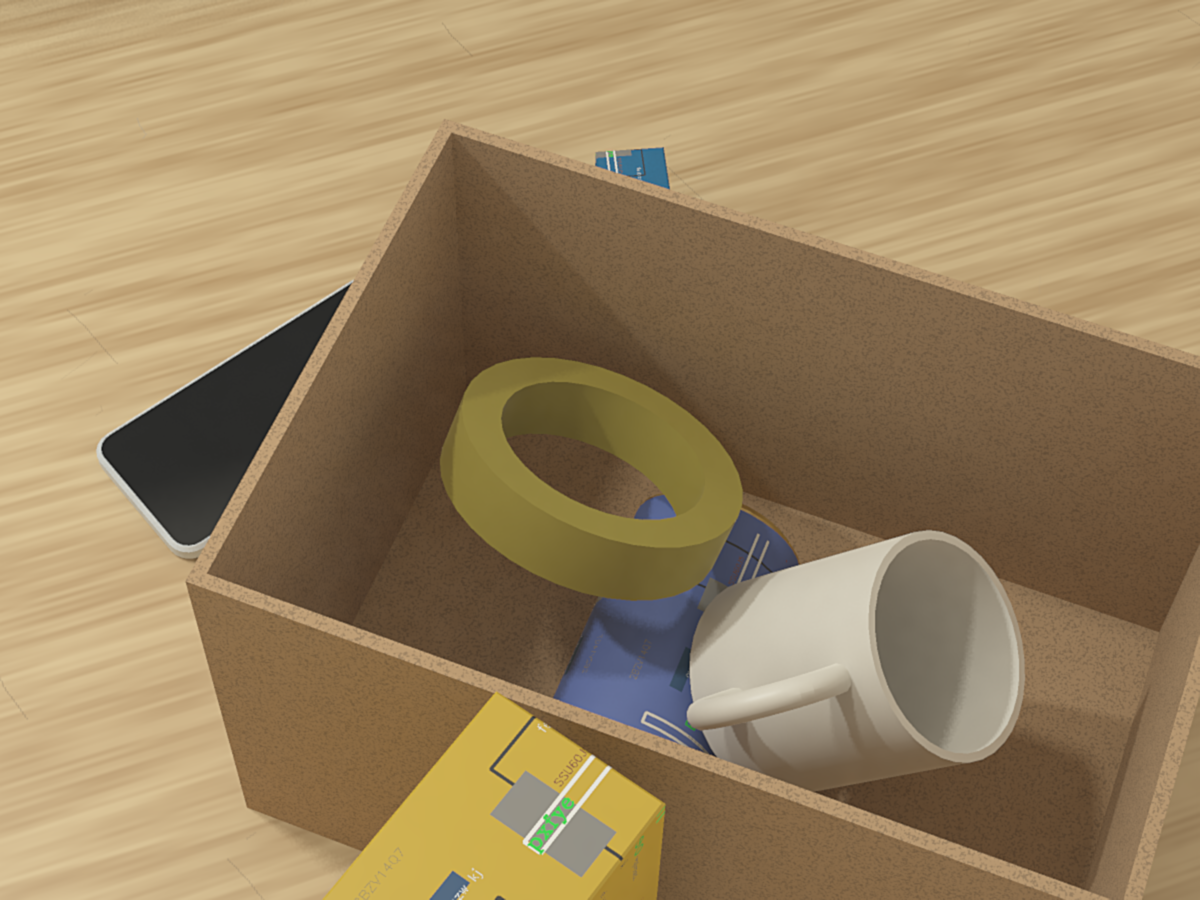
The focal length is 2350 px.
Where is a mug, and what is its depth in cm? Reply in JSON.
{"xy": [838, 672], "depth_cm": 75.9}
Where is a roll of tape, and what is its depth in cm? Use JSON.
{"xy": [567, 525], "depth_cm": 77.7}
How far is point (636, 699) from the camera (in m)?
0.816
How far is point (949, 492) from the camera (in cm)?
88.5
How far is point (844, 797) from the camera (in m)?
0.869
